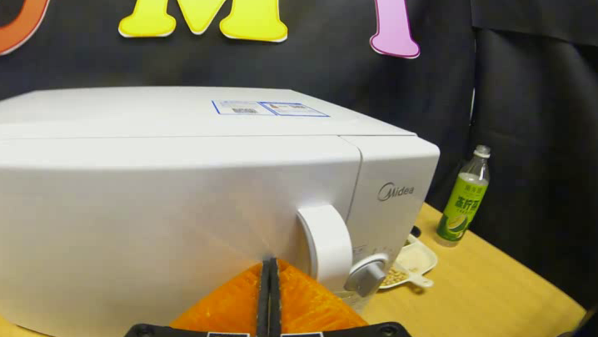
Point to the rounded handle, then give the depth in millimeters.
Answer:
[326, 244], 121 millimeters

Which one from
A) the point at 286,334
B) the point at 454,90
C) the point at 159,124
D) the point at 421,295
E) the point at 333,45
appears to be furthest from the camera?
the point at 454,90

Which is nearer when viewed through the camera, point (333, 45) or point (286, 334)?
point (286, 334)

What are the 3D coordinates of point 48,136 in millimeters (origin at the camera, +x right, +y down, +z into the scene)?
(-124, -15, 88)

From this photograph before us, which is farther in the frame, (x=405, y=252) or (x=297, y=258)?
(x=405, y=252)

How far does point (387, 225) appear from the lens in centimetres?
16.6

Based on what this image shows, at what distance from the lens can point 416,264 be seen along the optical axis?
354mm

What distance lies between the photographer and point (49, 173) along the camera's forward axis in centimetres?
7.3

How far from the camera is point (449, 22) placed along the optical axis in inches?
23.53

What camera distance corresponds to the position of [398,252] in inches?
7.46

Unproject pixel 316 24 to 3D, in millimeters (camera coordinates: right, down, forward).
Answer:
(46, -352, 501)

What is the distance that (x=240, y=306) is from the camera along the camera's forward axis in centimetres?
9.4

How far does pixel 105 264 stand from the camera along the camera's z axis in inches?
3.89

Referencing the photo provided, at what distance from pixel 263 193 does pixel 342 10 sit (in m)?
0.59

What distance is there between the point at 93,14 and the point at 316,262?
54.4 centimetres

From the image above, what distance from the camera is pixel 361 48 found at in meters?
0.56

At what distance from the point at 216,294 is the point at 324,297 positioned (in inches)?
1.86

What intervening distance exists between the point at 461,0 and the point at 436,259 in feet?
2.79

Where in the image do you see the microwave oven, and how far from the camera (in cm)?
(176, 179), 9.8 cm
